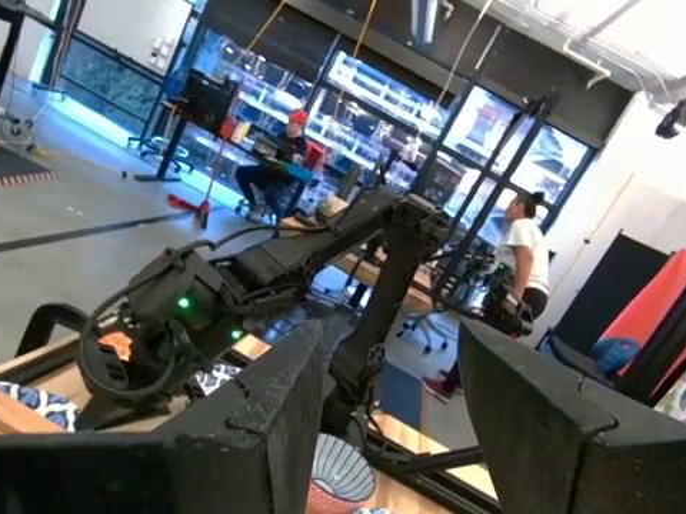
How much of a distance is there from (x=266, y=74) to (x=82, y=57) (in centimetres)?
196.2

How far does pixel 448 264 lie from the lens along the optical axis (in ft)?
7.26

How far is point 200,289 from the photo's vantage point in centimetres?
45.0

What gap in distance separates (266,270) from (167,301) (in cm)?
11.2

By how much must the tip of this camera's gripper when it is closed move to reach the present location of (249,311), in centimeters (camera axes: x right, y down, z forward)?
(-11.0, 3.8, 37.7)

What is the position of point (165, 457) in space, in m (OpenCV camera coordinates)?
(-0.013, 0.015, 0.035)

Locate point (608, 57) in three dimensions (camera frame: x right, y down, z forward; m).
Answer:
(2.459, -1.850, 4.228)

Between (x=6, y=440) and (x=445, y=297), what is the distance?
2342 mm

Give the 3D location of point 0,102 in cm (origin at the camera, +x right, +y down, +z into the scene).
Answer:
(-278.1, -126.0, 377.4)

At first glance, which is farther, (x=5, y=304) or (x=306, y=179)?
(x=306, y=179)

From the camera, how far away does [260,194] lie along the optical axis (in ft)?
14.86

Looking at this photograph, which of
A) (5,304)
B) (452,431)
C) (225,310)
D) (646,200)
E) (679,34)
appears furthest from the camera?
(646,200)

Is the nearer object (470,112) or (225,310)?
(225,310)

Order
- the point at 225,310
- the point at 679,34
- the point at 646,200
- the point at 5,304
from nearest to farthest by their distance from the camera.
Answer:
the point at 225,310 < the point at 5,304 < the point at 679,34 < the point at 646,200

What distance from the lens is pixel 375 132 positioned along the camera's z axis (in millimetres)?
4759

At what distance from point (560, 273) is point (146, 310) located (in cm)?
480.7

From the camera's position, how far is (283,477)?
0.07m

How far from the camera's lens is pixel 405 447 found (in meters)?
0.81

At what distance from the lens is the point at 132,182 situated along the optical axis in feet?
14.06

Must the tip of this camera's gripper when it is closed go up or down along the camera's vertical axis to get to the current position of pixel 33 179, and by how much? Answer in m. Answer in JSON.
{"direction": "up", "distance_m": 0.577}

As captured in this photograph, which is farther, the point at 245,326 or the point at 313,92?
the point at 313,92

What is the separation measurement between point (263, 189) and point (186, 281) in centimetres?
414.5

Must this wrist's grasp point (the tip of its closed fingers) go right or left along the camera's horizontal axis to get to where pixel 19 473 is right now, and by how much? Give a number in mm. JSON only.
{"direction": "left", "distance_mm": 37}

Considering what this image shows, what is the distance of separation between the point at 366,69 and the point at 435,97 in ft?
2.48

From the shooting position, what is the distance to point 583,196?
15.017 ft

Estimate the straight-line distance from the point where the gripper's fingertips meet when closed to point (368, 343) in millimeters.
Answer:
629

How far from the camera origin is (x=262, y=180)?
447.4cm
